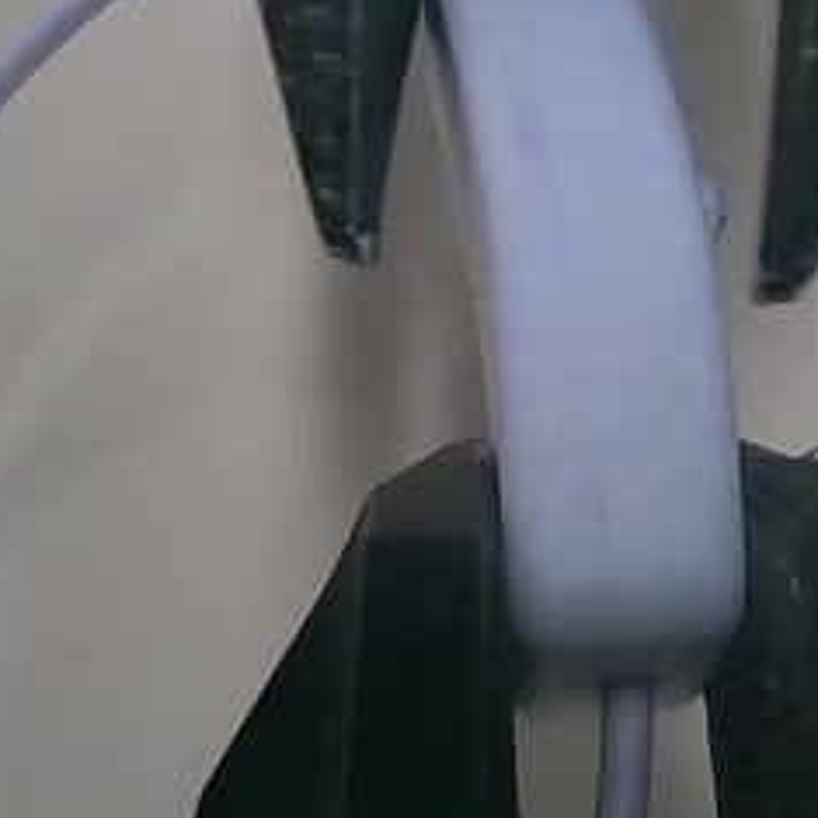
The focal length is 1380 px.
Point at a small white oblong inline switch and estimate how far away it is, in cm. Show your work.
Position in the image: (562, 120)
Edges: (479, 309), (710, 276)
Span in the image = √((710 - 479)² + (309 - 276)²) = 233 px
Real span ≈ 1.3 cm
Distance = focal length × real span / span in the image = 1380 × 1.3 / 233 = 7.7 cm
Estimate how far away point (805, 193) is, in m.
0.09
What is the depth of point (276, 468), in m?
0.17
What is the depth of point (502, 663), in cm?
6.9
